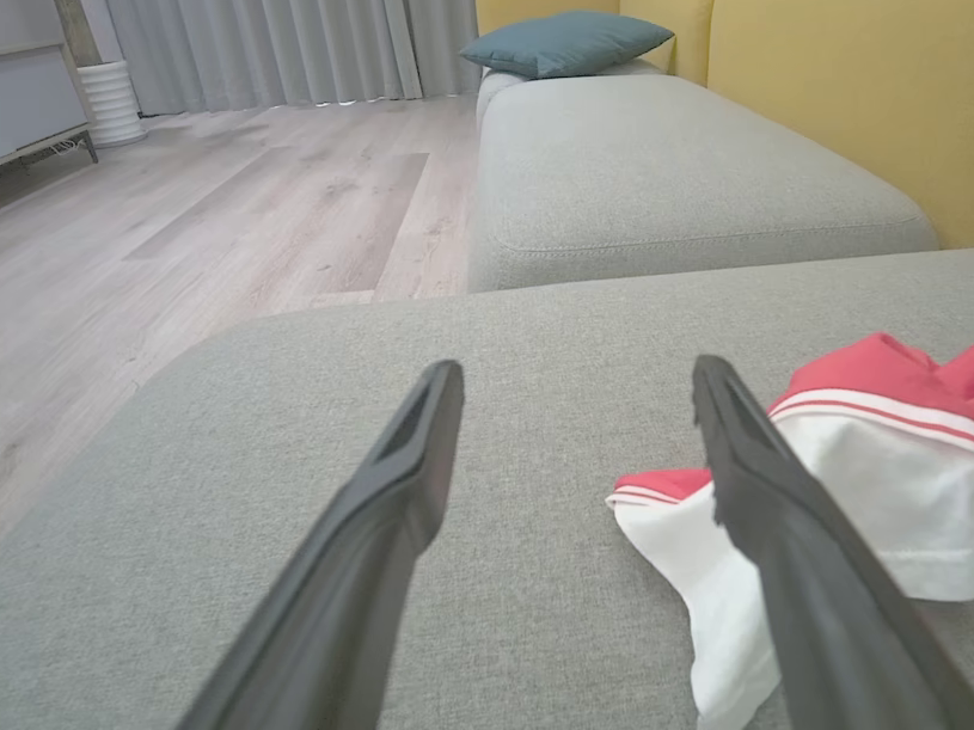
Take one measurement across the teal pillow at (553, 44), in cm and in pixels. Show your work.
Real span ~ 65.1 cm
Edges: (461, 52), (671, 36)
Apparent span = sqrt((671 - 461)**2 + (52 - 36)**2) = 211 px
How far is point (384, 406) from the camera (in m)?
0.35
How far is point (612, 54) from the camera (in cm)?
166.6
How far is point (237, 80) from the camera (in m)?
3.44
